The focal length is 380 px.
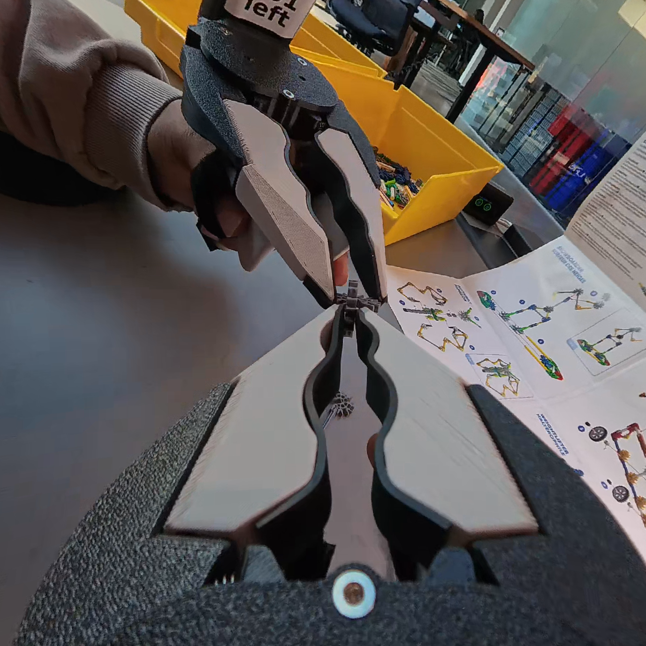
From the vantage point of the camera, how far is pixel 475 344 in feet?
1.294

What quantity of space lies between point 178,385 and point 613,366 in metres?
0.412

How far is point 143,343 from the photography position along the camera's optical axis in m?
0.240

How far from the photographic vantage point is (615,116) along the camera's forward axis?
376.9cm

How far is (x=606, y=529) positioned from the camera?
0.188 ft

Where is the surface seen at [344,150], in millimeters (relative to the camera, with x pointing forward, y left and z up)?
(203, -12, 88)

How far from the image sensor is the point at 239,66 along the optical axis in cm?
19.0

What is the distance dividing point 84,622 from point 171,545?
1.3 centimetres

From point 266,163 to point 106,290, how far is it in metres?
0.152

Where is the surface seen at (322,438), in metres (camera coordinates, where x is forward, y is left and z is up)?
(0.081, 0.000, -0.026)

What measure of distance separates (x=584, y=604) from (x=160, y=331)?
24.7 centimetres

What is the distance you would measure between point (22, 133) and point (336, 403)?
0.859ft

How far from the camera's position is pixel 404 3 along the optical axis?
9.949 ft

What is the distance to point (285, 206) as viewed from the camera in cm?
15.9

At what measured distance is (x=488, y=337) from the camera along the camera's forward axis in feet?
1.364

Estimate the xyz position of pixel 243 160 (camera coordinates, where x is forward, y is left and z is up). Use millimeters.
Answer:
(162, 31, 64)

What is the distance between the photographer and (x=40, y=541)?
6.19 inches

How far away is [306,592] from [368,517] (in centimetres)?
18.7
